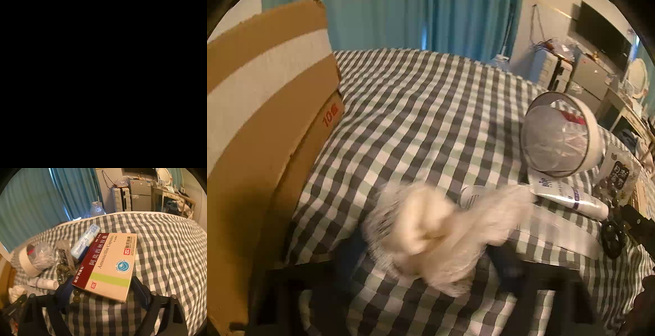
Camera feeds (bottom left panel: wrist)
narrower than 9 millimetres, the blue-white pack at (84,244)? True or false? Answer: False
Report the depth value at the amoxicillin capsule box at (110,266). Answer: Depth: 95 millimetres.
